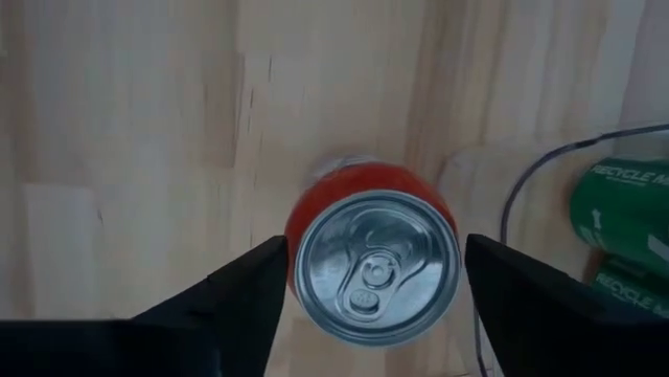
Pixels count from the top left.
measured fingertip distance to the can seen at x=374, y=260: 0.4 centimetres.
